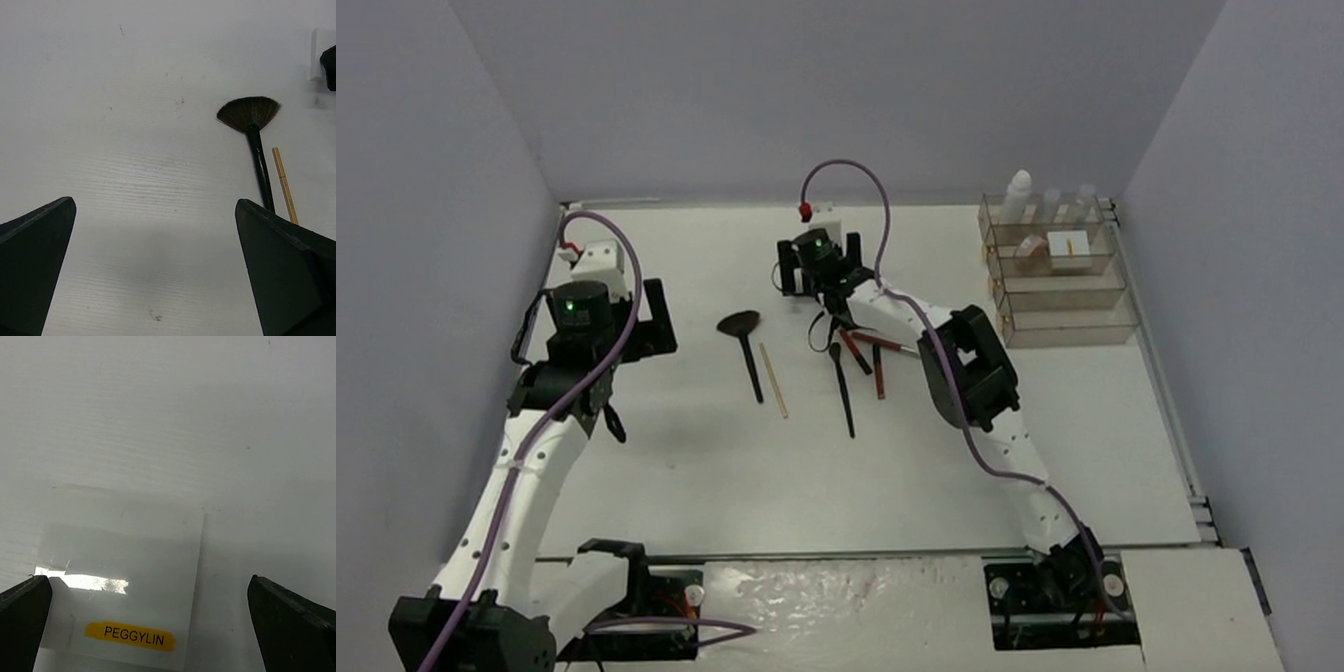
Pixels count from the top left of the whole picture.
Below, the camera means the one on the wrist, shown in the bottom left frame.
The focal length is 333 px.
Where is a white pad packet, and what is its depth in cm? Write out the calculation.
Location: (129, 560)
Edges: (103, 658), (127, 492)
Size in the image = sqrt((127 - 103)^2 + (658 - 492)^2) = 168 px
Real size: about 8.1 cm
Distance = focal length * real size / size in the image = 333 * 8.1 / 168 = 16.1 cm
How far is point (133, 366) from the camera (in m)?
0.181
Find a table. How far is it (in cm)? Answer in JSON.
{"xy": [133, 420], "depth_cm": 17.6}
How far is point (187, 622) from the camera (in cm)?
15.4
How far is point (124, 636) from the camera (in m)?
0.153
